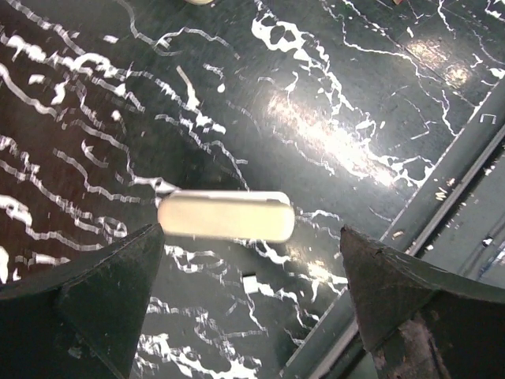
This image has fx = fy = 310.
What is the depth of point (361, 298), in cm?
12.1
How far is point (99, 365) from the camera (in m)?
0.090
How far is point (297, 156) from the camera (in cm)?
26.8
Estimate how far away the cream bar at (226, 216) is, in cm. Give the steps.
True size ≈ 10.4 cm
Edge pixels: (157, 215), (294, 217)
Apparent size = √((294 − 157)² + (217 − 215)²) = 137 px
Depth = focal length × true size ÷ apparent size = 310 × 10.4 ÷ 137 = 23.5 cm
